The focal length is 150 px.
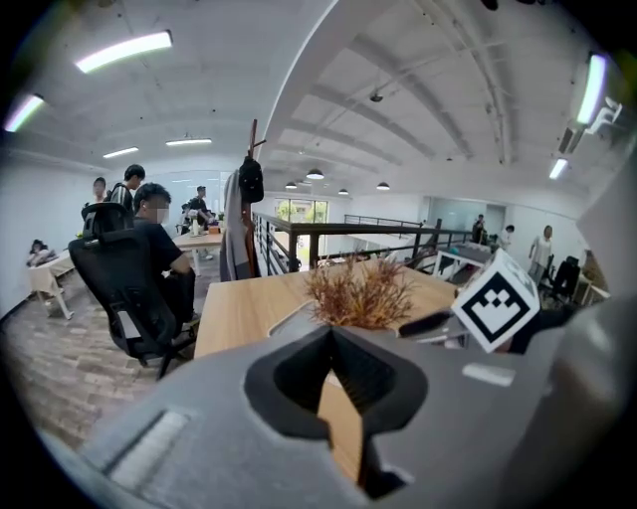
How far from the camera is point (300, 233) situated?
94.7cm

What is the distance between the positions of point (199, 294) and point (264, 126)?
4469 mm

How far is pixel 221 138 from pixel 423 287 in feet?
18.850

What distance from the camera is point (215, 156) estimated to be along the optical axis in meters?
3.585

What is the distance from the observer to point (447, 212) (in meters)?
5.279

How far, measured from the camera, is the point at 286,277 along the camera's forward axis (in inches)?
30.77

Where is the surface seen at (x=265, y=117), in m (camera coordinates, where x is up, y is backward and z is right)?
(3.569, -3.022, -1.527)

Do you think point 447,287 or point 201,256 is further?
point 201,256

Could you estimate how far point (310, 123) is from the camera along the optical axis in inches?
140.96

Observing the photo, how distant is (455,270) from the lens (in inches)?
109.18

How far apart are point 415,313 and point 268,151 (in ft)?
10.096

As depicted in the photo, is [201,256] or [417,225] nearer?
[201,256]

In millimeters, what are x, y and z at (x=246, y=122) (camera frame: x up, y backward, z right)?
(3569, -3079, -2103)

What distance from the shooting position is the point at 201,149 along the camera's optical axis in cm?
327.0

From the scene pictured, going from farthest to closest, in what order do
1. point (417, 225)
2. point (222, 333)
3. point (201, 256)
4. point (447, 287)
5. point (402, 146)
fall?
point (417, 225) → point (402, 146) → point (201, 256) → point (447, 287) → point (222, 333)

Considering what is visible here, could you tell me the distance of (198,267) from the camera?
6.948 feet

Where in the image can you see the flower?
(359, 295)

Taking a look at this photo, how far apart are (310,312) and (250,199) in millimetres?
826
